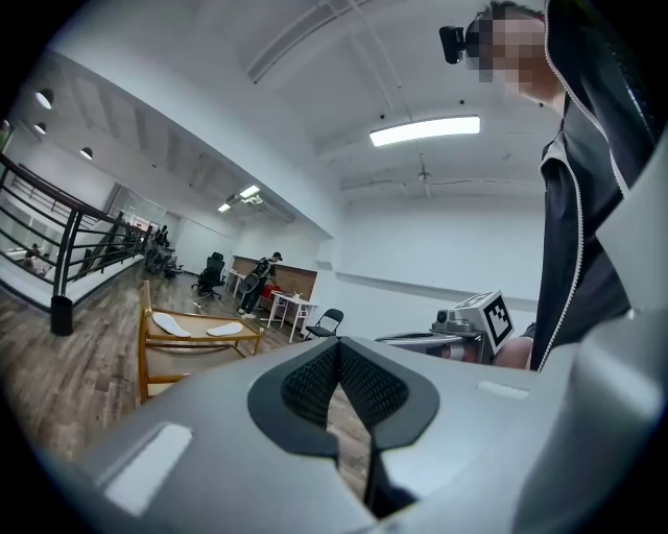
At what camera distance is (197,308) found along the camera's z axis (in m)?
2.401

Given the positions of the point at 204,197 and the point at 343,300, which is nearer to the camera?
the point at 343,300

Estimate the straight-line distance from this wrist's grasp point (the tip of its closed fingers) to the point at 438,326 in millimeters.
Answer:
180

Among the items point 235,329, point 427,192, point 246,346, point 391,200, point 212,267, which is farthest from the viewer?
point 212,267

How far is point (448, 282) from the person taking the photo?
6.595 feet

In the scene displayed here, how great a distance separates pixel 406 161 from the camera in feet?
7.175

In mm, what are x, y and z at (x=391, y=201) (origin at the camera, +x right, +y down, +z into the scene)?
(1089, -1174, 2866)

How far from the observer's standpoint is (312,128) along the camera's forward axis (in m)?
2.112

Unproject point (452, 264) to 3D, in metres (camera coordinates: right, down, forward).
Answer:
(1.742, 0.041, 2.041)

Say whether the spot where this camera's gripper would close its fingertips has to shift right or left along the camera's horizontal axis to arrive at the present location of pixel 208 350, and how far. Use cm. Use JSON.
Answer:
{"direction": "left", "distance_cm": 88.2}

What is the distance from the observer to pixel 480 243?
6.149 ft

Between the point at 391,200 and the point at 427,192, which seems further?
the point at 391,200

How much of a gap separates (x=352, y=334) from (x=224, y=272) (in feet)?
17.683

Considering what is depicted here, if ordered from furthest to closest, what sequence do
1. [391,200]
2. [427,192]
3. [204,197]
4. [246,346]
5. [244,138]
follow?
[204,197] → [391,200] → [427,192] → [246,346] → [244,138]

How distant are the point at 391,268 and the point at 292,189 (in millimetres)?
2021

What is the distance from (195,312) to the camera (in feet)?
7.122

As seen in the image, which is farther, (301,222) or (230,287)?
(230,287)

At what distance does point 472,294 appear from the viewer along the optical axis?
182.2 centimetres

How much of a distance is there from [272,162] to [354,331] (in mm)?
2973

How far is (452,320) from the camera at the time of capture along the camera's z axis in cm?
18.6

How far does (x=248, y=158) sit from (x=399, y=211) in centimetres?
255.2

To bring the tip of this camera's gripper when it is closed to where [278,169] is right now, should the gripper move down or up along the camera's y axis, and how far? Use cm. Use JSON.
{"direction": "up", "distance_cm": 136.7}

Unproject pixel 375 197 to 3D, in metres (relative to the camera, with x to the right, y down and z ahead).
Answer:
(0.817, -1.345, 3.102)

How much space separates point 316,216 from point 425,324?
8.213ft

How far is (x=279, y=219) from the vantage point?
497.6 centimetres

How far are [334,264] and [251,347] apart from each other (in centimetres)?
202.4

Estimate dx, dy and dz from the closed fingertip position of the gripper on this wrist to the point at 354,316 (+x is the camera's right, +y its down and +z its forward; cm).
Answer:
(31.6, 92.8, 259.0)
